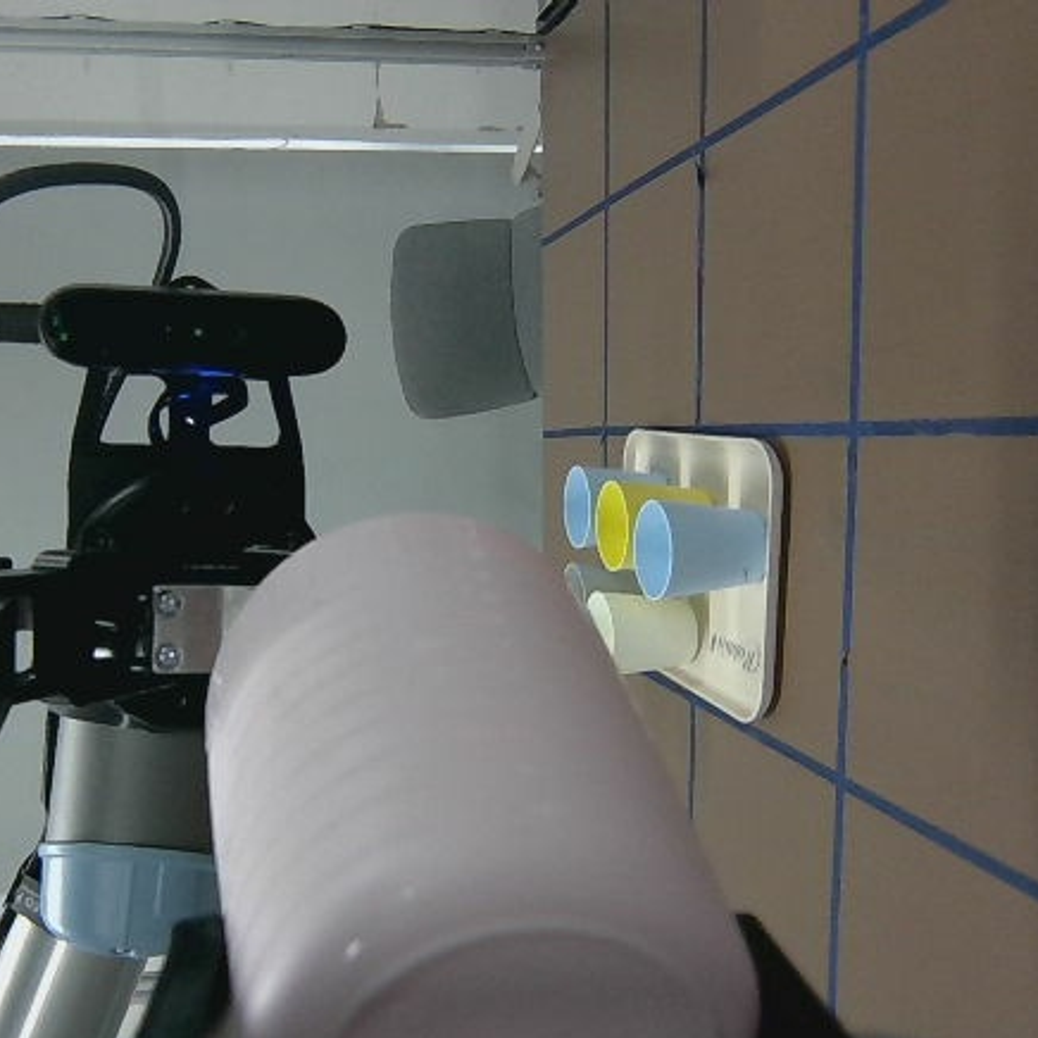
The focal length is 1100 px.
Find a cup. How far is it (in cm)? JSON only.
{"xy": [696, 548], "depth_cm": 82.2}
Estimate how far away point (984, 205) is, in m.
0.588
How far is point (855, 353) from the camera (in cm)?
71.6
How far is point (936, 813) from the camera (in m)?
0.649
